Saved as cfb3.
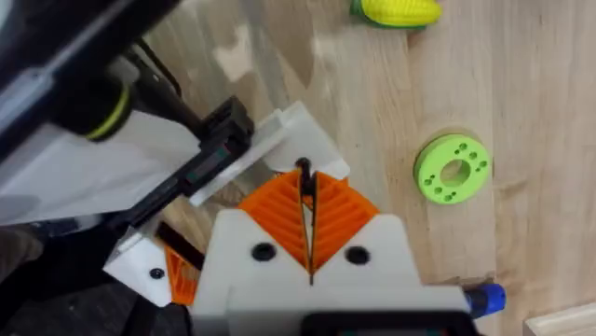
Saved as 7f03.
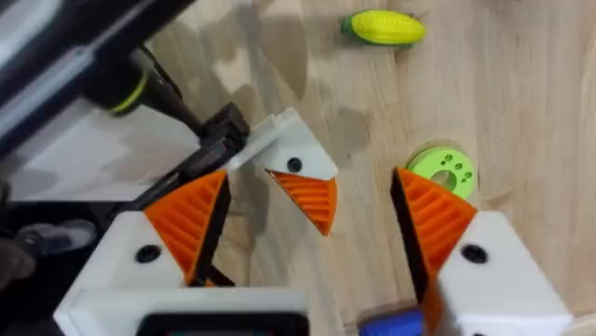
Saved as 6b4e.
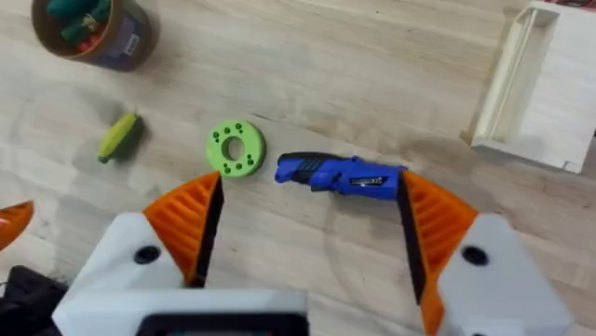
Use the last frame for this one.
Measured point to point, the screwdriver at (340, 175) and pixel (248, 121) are 16.9 centimetres apart.
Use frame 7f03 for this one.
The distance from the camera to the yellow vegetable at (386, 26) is 34.4 centimetres.
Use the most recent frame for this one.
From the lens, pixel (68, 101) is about 59.8 centimetres away.
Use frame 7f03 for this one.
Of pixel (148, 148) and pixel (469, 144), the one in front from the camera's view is pixel (148, 148).
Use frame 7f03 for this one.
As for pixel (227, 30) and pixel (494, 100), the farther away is pixel (494, 100).
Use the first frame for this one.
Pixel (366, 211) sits 16.5 centimetres from the camera.
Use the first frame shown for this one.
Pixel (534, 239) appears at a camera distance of 49.1 centimetres.
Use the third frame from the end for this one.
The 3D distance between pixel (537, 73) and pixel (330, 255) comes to 38.6 centimetres.
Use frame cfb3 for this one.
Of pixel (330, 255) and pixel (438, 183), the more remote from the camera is pixel (438, 183).
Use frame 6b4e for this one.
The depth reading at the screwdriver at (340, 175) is 46.1 centimetres.
